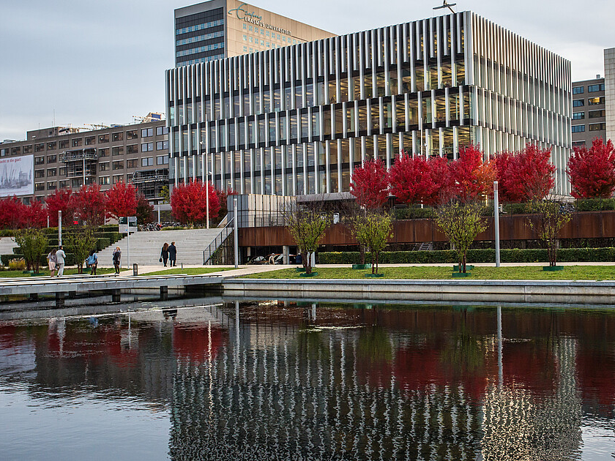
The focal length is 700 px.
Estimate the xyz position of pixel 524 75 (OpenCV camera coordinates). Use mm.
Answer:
(24056, -17284, 75836)

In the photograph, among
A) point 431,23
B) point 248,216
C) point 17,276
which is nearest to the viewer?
point 17,276

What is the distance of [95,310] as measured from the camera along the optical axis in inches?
1021

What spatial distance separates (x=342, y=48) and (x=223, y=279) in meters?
49.1

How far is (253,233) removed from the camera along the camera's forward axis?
49881 mm

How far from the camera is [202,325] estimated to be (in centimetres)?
1978

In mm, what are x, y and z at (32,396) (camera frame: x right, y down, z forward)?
(-4225, 2562, 11229)

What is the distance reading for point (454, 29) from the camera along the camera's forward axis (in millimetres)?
67361

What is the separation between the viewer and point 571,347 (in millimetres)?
13704

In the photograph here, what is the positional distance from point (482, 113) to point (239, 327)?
5366 cm

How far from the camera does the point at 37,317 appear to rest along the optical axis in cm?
2402

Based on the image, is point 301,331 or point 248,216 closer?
point 301,331

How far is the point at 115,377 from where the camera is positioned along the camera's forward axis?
492 inches

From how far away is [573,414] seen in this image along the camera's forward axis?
880 centimetres

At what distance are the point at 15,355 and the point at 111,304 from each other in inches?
526

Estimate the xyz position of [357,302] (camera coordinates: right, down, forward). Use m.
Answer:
(1.86, 2.67, 25.81)

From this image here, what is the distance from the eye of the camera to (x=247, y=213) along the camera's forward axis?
52.0m

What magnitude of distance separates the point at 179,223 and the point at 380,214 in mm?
34829

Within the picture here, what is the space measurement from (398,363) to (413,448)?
5094mm

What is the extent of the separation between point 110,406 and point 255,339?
21.1 feet

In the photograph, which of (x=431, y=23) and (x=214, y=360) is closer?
(x=214, y=360)

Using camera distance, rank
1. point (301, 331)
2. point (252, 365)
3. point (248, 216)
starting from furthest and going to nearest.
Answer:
point (248, 216), point (301, 331), point (252, 365)

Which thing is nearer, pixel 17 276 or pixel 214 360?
pixel 214 360
